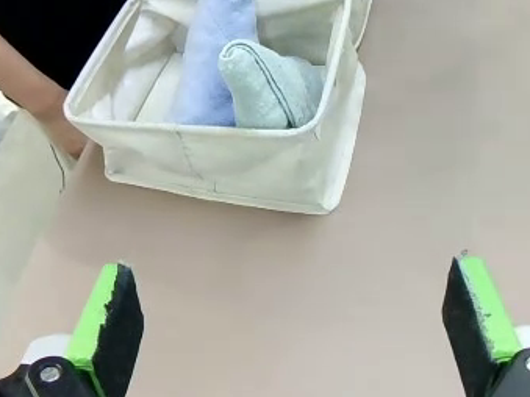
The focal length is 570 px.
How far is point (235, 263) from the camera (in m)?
0.565
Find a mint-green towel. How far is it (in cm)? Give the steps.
Pixel: (269, 83)
Opposite edges: (272, 49), (272, 128)
Size in the image = 128 - 49 = 79 px
Actual size ~ 7.3 cm
Distance = focal length * actual size / size in the image = 570 * 7.3 / 79 = 52.7 cm
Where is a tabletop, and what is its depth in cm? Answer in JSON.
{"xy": [454, 132], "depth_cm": 62.7}
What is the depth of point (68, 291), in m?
0.565
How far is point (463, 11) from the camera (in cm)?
74.8
